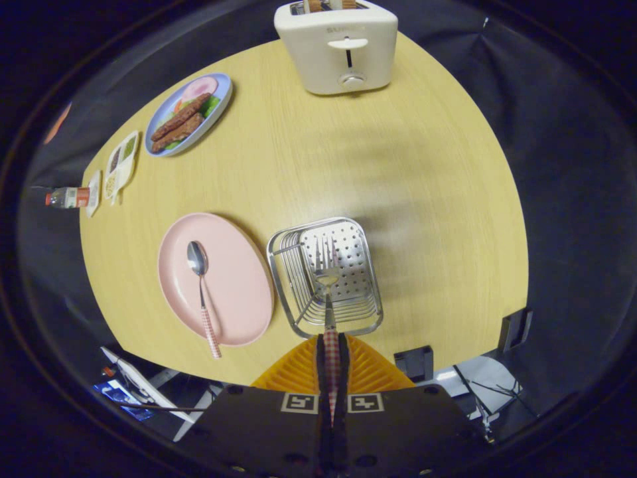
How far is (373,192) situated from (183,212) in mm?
283

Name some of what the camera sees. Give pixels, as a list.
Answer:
- toaster [336,46]
- fork [328,278]
- condiment packets [120,162]

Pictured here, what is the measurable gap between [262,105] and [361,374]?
37.6 centimetres

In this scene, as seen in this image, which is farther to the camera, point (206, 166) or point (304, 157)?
point (206, 166)

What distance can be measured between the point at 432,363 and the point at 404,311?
116 millimetres

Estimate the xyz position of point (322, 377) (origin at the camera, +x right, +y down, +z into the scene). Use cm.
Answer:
(0.0, 7.5, 8.1)

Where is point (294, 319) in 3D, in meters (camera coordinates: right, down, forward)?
(-0.034, 0.123, 0.268)

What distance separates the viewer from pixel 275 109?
25.7 cm

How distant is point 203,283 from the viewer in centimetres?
28.2

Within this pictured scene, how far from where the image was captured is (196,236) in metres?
0.275

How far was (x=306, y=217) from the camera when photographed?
0.257 m

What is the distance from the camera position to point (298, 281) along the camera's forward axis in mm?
264

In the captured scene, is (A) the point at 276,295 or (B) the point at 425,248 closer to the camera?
(B) the point at 425,248

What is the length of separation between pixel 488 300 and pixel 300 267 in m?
0.271

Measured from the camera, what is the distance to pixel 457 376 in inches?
35.11

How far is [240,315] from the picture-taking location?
0.894 ft

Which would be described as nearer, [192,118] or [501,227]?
[501,227]

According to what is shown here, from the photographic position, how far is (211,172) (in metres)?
0.275
